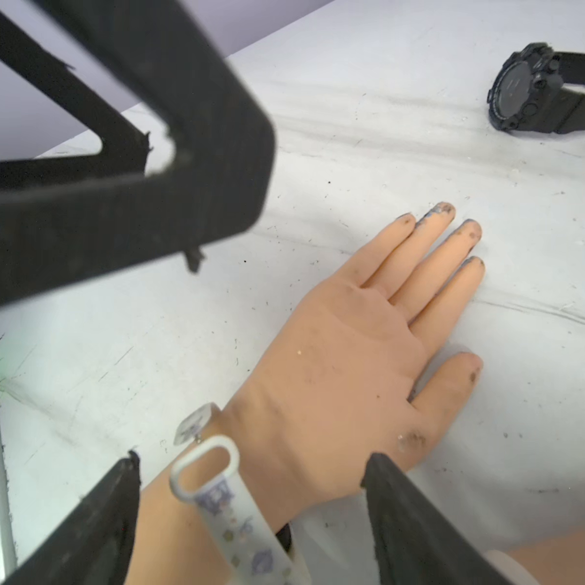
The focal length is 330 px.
(1) how far in front of the tool tip is the black watch, along the approach
Tell me briefly.
Solution: The black watch is 20.8 cm ahead.
(2) Determine the displacement, expressed in the gripper frame, that brings the fingertips to the thin white strap @ (240, 531). Tell me briefly.
Solution: 0.3 cm left, 1.3 cm down and 0.7 cm back in the hand's frame.
(3) Would the gripper have to move left or right to meet the black watch? Tell me briefly.
Solution: It's right for the black watch.
